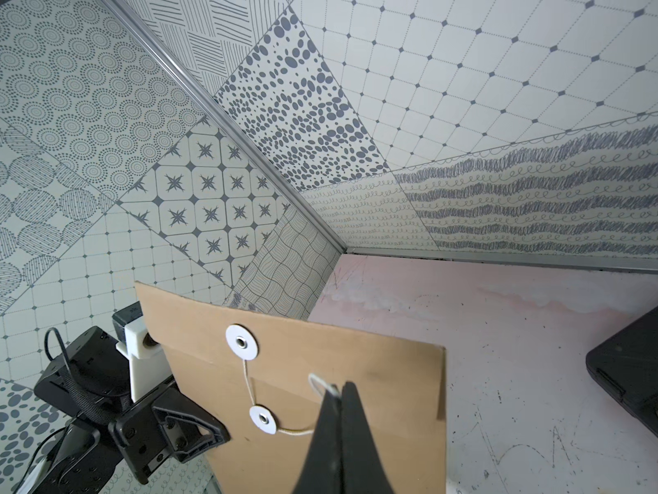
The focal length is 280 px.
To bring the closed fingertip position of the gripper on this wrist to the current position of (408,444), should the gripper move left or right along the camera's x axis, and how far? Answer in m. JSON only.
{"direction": "right", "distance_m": 0.036}

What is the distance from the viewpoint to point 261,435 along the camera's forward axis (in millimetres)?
216

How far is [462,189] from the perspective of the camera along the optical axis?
21.53 inches

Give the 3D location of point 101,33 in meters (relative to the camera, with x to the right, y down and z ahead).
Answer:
(-0.497, -0.435, 0.611)

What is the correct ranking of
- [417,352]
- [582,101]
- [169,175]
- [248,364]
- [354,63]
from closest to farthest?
[417,352]
[248,364]
[582,101]
[354,63]
[169,175]

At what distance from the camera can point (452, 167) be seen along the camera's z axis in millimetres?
519

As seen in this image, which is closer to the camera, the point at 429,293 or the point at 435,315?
the point at 435,315

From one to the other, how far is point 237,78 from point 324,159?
25.9 centimetres

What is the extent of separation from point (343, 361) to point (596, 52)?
42.7 cm

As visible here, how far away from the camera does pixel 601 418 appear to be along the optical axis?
0.38 m

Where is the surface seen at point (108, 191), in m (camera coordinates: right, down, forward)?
(-0.487, -0.114, 0.624)

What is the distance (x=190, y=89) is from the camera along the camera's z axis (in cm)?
71.4

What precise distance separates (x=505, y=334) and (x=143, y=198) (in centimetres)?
83.1

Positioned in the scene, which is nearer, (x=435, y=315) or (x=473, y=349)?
(x=473, y=349)

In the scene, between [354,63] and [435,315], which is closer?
[354,63]

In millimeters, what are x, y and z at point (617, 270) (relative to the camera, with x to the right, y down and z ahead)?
(510, 39, 473)

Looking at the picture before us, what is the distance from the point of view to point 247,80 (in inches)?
24.44

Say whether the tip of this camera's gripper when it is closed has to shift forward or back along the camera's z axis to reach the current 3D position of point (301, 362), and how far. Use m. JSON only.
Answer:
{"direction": "forward", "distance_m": 0.056}

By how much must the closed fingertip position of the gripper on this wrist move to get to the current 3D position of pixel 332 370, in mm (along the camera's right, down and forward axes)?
(-1, 9, 45)

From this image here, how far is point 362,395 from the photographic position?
137 millimetres

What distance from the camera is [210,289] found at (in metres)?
0.77

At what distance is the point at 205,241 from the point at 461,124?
0.66 m

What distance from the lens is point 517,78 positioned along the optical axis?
35.7 cm

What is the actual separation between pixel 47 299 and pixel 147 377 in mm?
480

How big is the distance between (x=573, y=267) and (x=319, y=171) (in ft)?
1.96

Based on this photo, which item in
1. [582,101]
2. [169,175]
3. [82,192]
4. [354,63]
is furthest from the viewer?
[169,175]

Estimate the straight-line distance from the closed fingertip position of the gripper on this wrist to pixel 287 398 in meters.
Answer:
0.10
